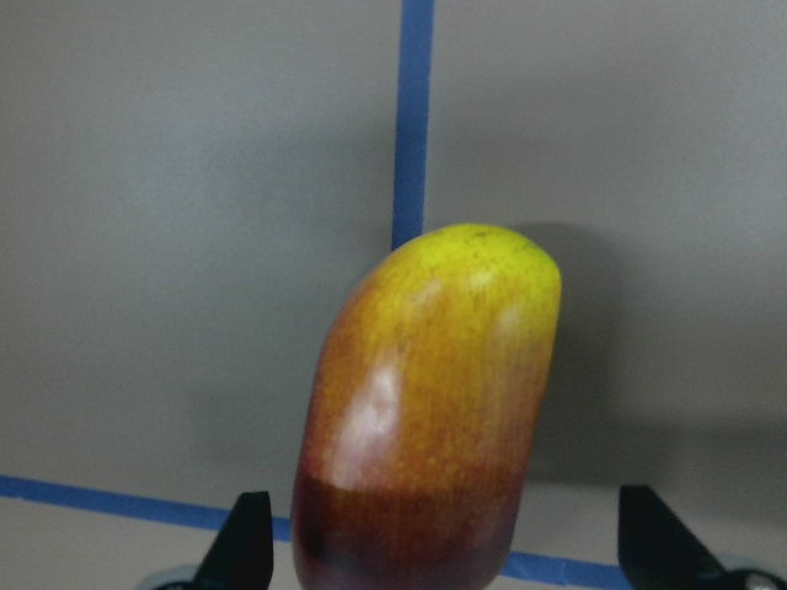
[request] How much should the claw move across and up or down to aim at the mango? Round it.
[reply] The move is 0.00 m left and 0.03 m up.
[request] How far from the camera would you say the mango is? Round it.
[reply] Roughly 0.13 m from the viewpoint.
